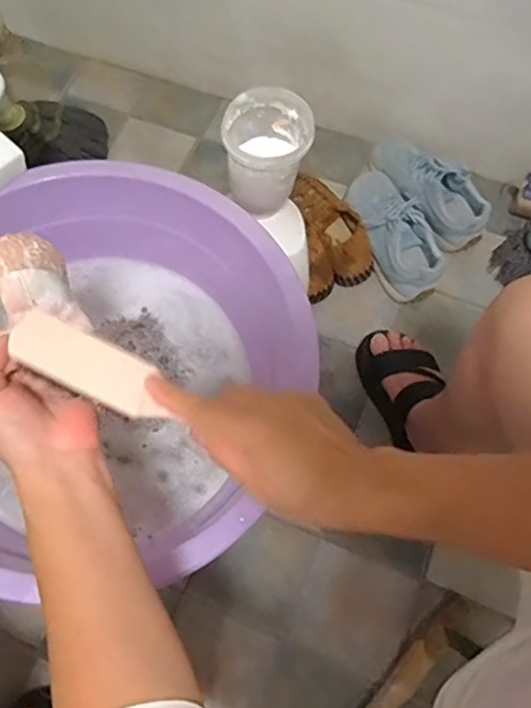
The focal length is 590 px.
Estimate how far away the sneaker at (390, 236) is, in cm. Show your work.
Edges: (365, 170), (425, 295)
Physical size across the line of sight ≈ 22.6 cm
Size in pixels = √((425 - 365)² + (295 - 170)²) = 139 px
Depth = focal length × physical size / size in pixels = 590 × 22.6 / 139 = 95.9 cm
